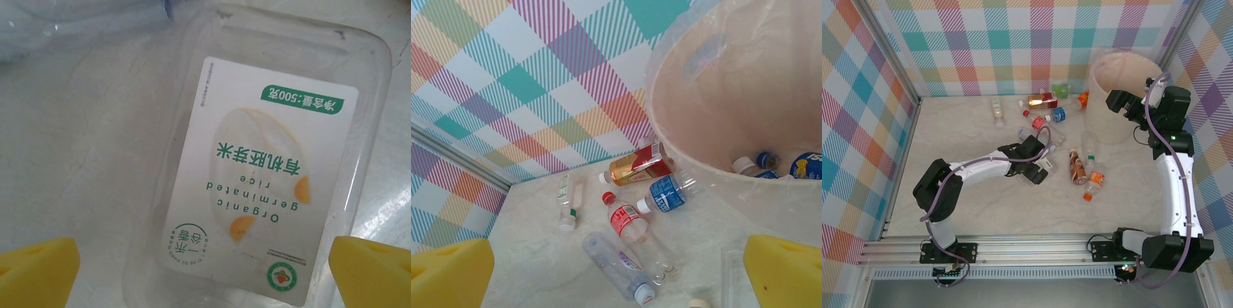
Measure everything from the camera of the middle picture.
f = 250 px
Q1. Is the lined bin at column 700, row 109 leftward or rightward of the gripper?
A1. Right.

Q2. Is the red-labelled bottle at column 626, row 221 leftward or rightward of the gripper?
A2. Right.

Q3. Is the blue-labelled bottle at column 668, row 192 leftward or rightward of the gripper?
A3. Right.

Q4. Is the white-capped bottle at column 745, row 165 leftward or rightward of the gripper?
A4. Right.

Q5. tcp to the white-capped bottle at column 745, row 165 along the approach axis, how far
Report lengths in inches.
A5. 11.2 inches.

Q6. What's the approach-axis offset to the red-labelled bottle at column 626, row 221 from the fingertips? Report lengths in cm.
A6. 31.4 centimetres.

